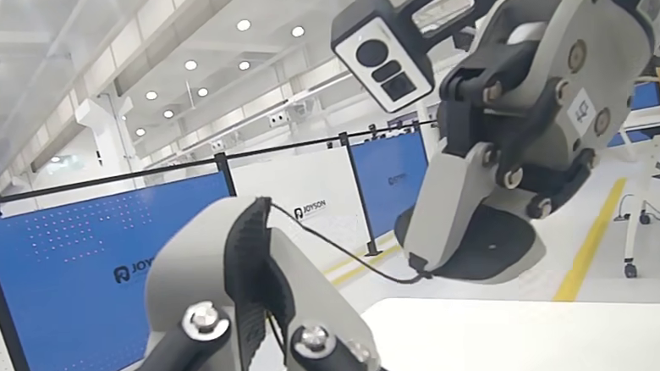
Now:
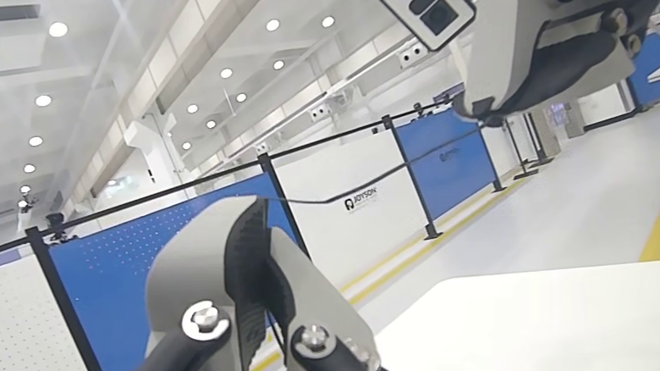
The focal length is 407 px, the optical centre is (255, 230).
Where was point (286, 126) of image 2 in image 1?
[244, 127]
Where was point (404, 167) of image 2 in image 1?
[354, 184]
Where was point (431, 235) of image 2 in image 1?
[371, 252]
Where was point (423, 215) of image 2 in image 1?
[366, 232]
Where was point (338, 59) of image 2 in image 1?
[302, 70]
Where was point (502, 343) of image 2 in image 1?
[432, 364]
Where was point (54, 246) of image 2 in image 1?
out of view
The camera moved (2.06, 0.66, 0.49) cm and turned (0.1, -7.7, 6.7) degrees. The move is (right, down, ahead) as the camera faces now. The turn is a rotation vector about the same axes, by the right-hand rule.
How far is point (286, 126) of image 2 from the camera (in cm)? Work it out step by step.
Match in image 1: (244, 127)
Lens distortion: small
Corrected for the turn = (244, 127) rotated by (-0.1, 7.7, -6.7) degrees = (287, 126)
Disparity in x = 287 − 286 = 1 px, too small to triangulate
Depth by eye ≈ 717.0 cm
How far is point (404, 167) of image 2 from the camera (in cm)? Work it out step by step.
Match in image 1: (354, 184)
Lens distortion: small
Corrected for the turn = (354, 184) rotated by (-0.1, 7.7, -6.7) degrees = (408, 168)
Disparity in x = 408 − 404 = 4 px, too small to triangulate
Depth by eye ≈ 350.5 cm
